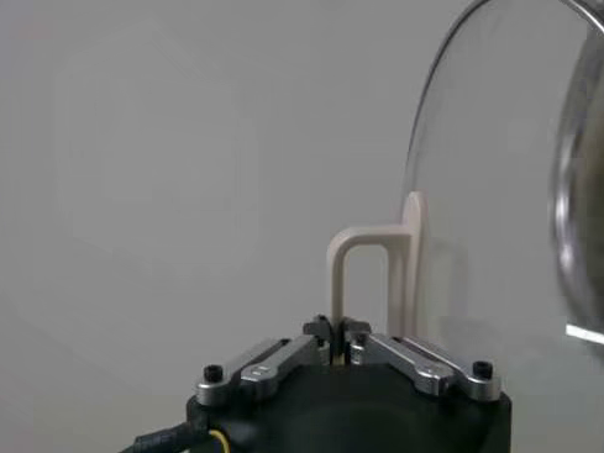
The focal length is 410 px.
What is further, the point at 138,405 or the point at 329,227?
the point at 138,405

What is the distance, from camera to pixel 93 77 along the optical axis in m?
0.56

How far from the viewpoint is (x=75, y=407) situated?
0.59 metres

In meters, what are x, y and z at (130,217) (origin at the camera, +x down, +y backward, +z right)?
(-0.012, -0.566, -0.237)

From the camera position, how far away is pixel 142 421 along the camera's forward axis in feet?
1.91

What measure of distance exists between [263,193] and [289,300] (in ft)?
0.49

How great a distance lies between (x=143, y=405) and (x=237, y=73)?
1.577 feet

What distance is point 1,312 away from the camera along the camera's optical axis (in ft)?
1.95

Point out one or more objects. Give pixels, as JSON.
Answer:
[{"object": "cover", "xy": [508, 185]}]

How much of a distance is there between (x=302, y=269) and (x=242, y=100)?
0.781ft

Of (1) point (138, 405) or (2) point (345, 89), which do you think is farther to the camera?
(1) point (138, 405)

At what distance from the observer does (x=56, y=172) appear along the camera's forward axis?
57.3 cm

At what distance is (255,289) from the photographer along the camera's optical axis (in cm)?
55.0

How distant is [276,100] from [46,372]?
510 mm

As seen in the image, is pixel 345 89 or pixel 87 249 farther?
pixel 87 249

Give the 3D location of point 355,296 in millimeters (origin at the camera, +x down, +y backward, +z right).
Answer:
(94, -542, 71)

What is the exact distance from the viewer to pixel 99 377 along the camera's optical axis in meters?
0.58

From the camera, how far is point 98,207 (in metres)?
0.57
